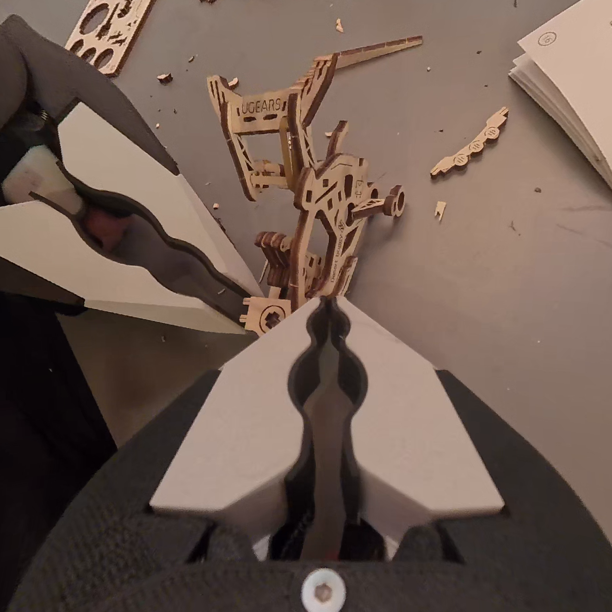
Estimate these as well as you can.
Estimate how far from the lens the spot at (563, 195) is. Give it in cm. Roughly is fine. 15 cm
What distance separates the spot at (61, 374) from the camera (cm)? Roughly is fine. 24 cm
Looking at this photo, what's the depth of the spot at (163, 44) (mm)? 309 mm
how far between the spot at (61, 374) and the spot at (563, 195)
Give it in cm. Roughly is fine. 28 cm
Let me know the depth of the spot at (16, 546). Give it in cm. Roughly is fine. 20 cm
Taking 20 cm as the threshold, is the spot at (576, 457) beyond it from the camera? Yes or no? No
